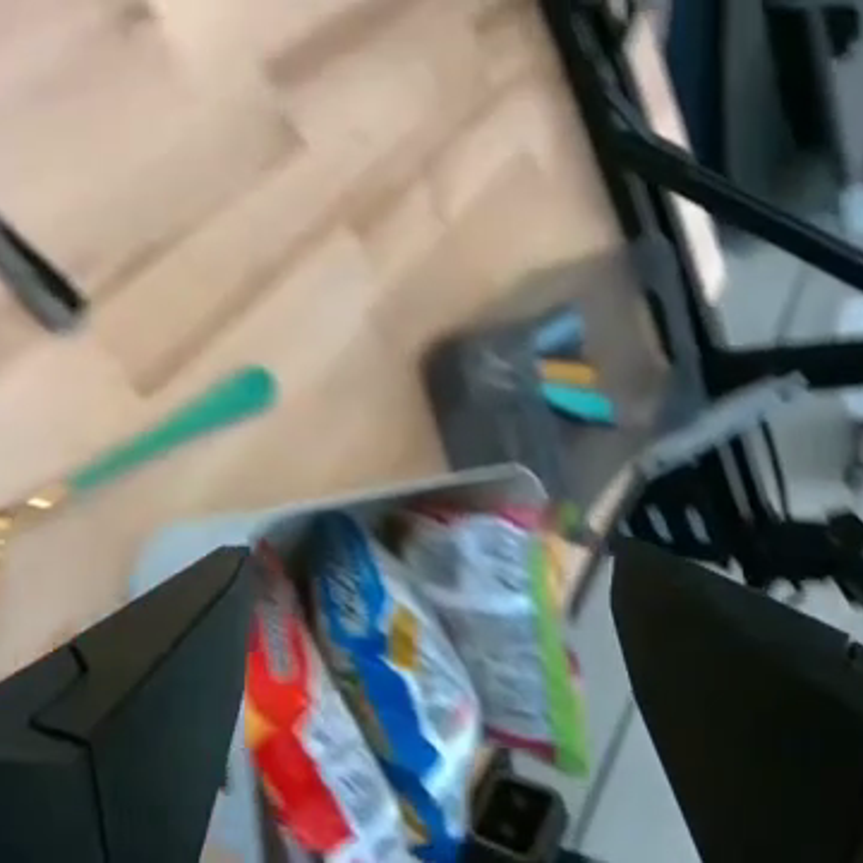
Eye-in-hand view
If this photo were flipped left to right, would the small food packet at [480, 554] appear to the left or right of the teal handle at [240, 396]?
Left.
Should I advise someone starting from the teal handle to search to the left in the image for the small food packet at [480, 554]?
No.
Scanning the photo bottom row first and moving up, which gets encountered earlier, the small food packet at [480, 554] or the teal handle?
The small food packet.
